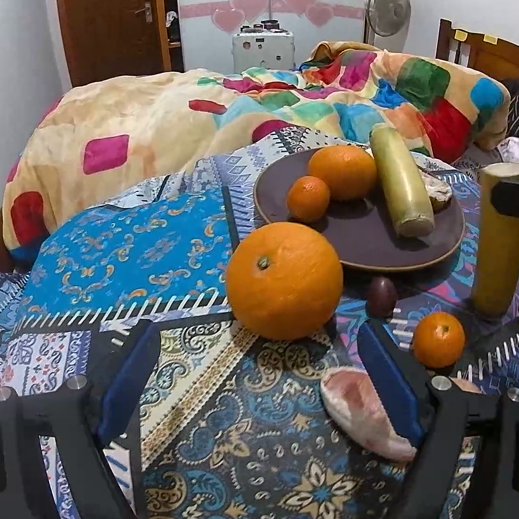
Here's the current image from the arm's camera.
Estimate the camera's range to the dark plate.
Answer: 23.1 cm
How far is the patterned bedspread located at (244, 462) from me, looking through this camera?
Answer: 11.5 cm
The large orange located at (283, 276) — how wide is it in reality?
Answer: 6.2 cm
